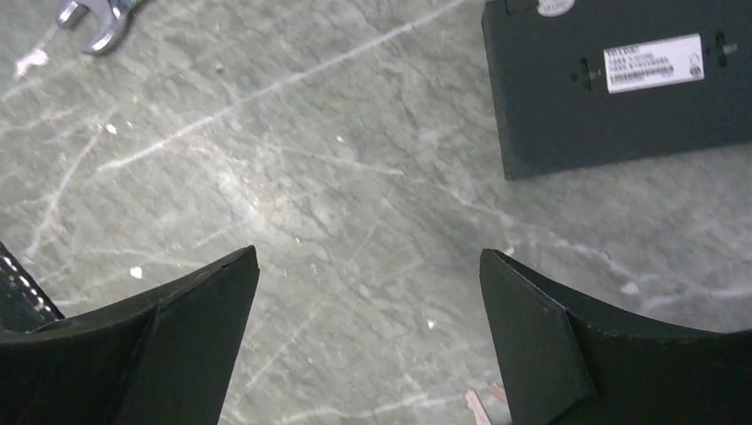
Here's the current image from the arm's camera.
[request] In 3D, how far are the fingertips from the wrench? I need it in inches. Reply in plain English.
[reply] Around 10 in to the wrench.
